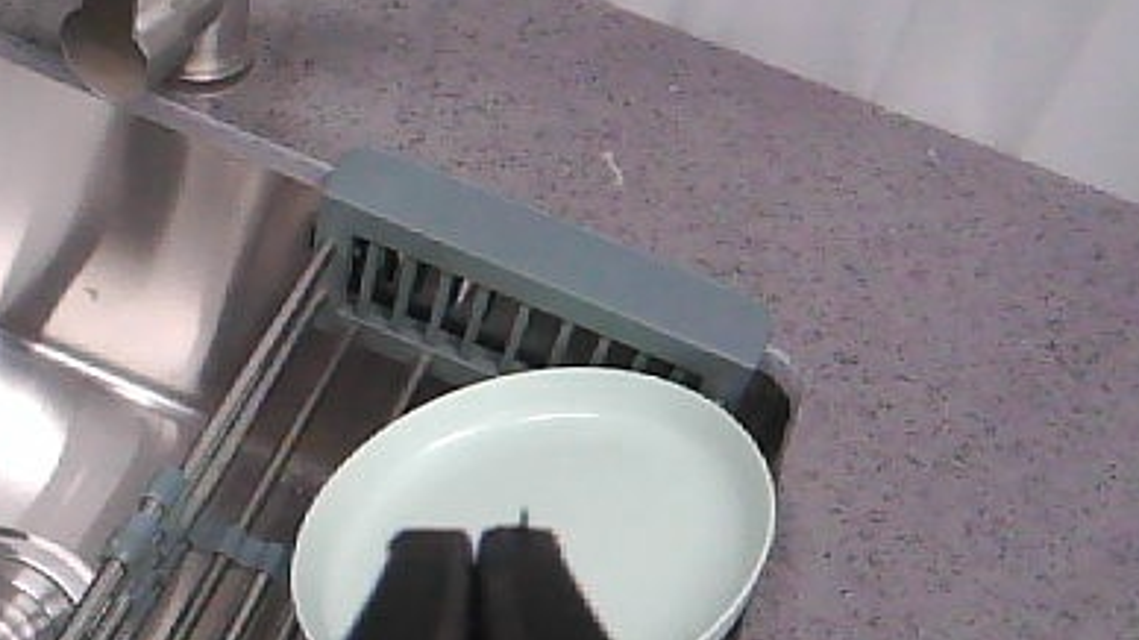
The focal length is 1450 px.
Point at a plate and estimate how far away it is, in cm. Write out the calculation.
Location: (653, 491)
Edges: (316, 499), (766, 543)
Span in pixels = sqrt((766 - 316)^2 + (543 - 499)^2) = 452 px
Actual span: about 17.9 cm
Depth = focal length * actual span / span in pixels = 1450 * 17.9 / 452 = 57.4 cm
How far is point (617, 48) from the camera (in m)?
0.691
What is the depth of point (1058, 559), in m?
0.545
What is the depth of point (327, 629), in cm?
53.1
